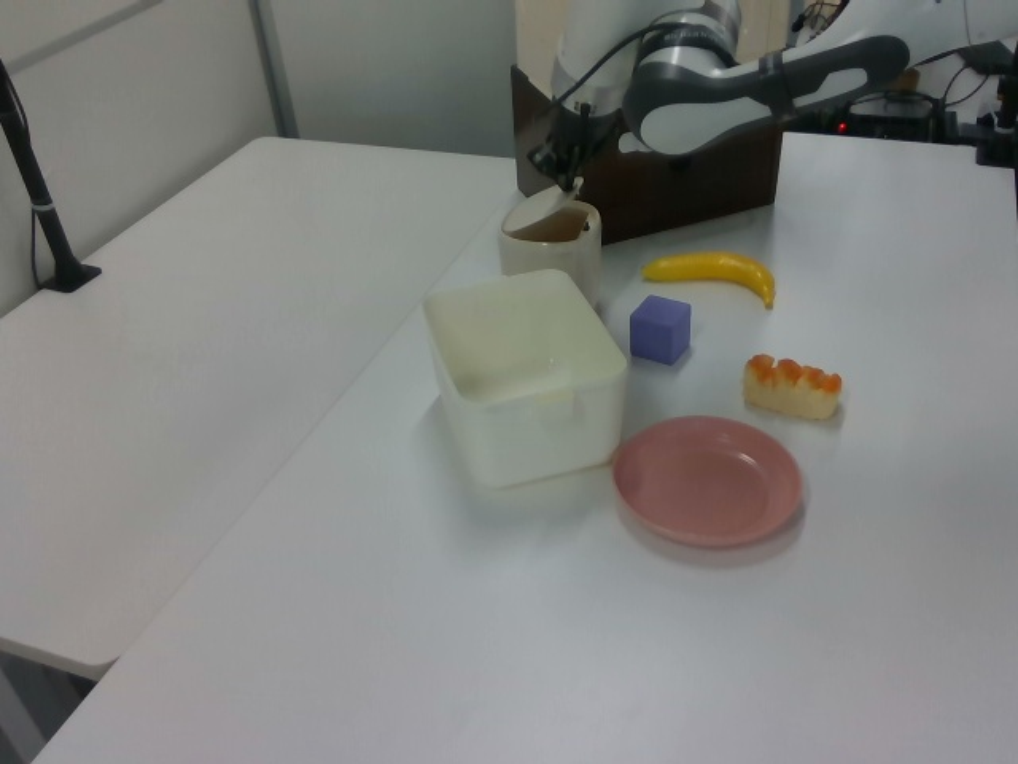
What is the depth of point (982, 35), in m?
0.84
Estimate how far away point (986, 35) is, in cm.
84.2
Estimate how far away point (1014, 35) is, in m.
0.85
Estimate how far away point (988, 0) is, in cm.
81.3
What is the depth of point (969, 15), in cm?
82.6
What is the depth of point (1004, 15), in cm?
81.8
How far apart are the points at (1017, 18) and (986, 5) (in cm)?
2.9
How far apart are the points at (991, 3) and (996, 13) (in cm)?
1.0
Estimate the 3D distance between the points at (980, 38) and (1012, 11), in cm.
3.7
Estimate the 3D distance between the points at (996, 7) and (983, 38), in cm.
3.7
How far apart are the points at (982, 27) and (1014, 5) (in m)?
0.03
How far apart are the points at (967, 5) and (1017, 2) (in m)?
0.04
